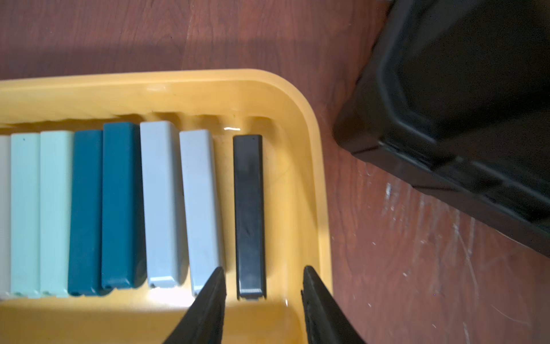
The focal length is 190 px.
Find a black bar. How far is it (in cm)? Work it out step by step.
Location: (247, 165)
Edges: (235, 217), (263, 216)
Span in the image = sqrt((263 - 235)^2 + (217 - 216)^2) = 28 px
Physical span: about 2.7 cm
Distance from the camera = focal length * physical span / span in the image = 190 * 2.7 / 28 = 18.3 cm
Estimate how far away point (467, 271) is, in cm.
20.2
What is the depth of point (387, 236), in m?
0.20
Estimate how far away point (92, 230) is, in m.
0.17
